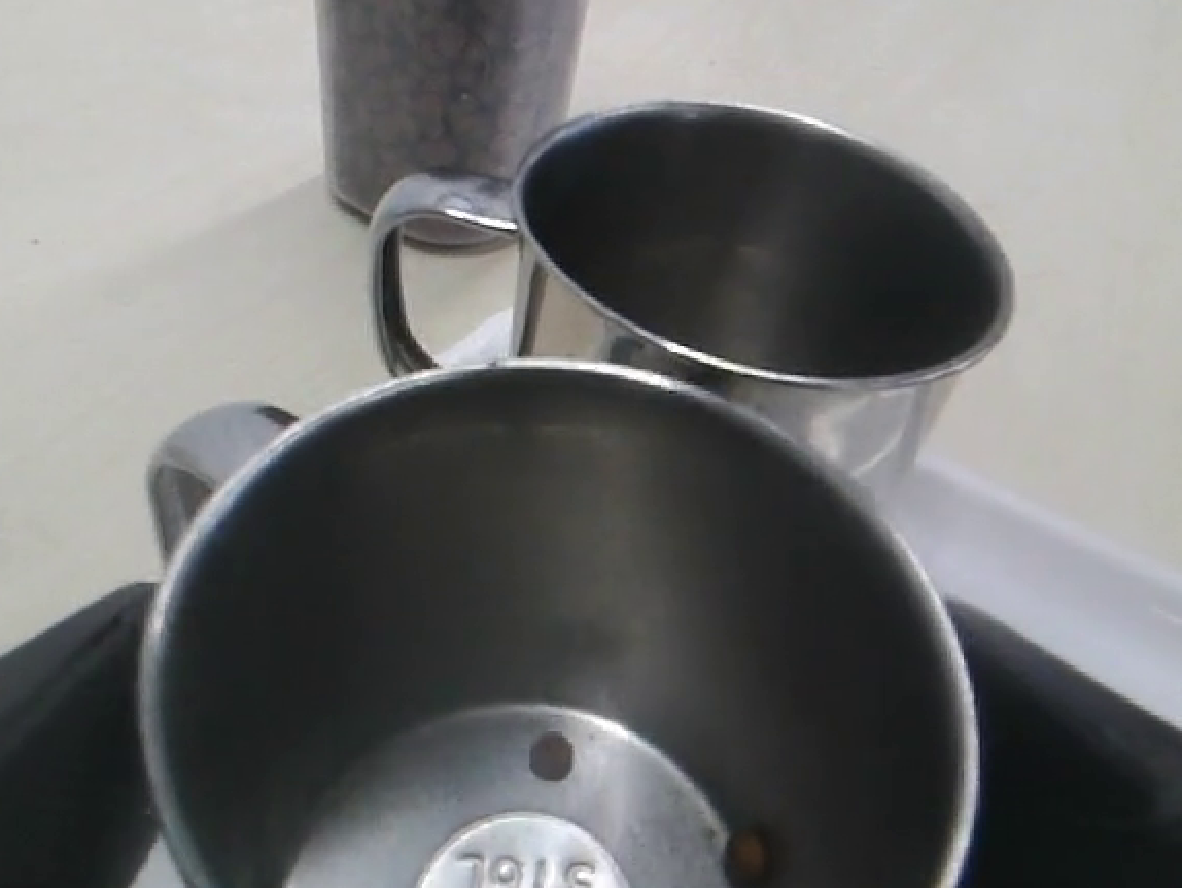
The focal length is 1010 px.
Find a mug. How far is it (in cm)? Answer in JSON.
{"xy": [742, 252], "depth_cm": 19.6}
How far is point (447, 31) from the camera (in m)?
0.228
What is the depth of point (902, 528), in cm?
22.1
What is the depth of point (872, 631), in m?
0.104
